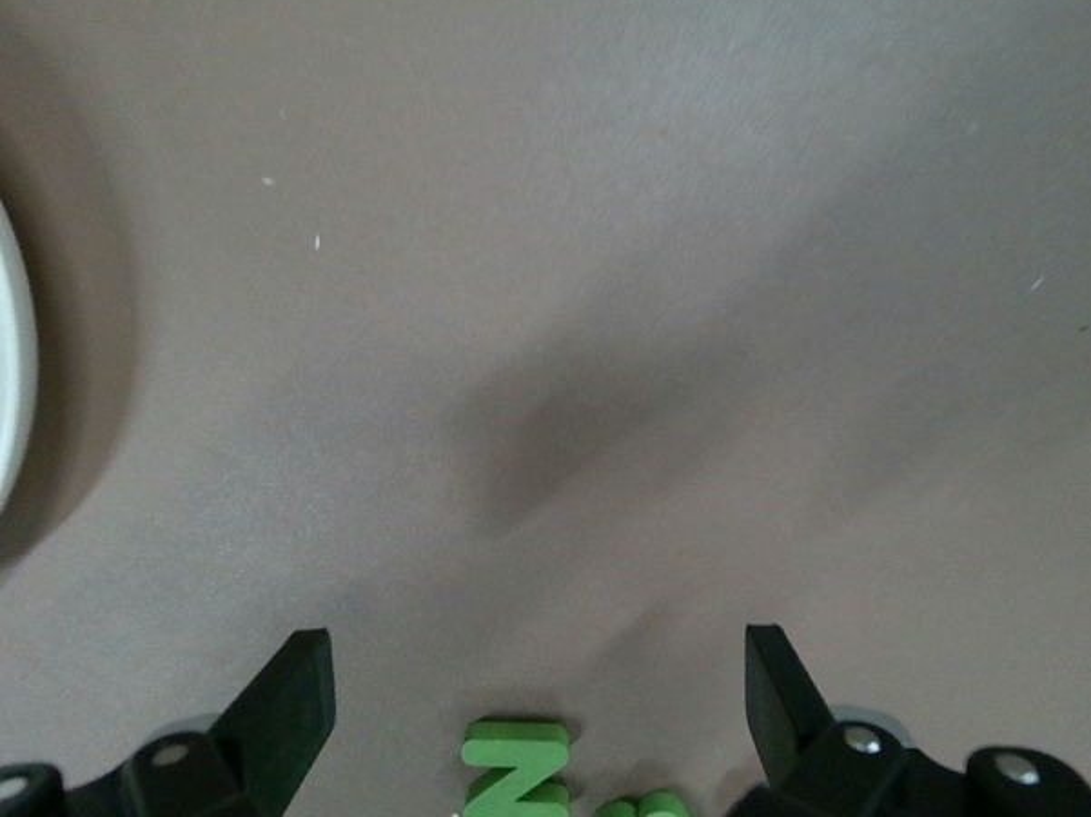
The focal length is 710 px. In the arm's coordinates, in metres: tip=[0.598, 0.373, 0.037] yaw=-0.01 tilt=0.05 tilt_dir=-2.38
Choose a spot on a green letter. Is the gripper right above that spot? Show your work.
Green letter: at (521, 754)
Spot straight below the gripper: (551, 569)
Gap right in the picture ≈ -0.009 m
Gap up in the picture ≈ -0.055 m
Picture right, in the arm's axes = (cos(yaw), sin(yaw)) = (cos(-0.01), sin(-0.01)) = (1.000, -0.010)
Picture up, in the arm's axes = (-sin(yaw), cos(yaw)) = (0.010, 1.000)
Move = gap right × picture right + gap up × picture up = -0.009 × (1.000, -0.010) + (-0.055) × (0.010, 1.000) = (-0.010, -0.055) m
Target = tip + move = (0.598, 0.373) + (-0.010, -0.055) = (0.588, 0.318) m
Distance to move = √((-0.010)² + (-0.055)²) = 0.056 m
Lined up (within 0.02 m)? 0.056 ≥ 0.02, so no
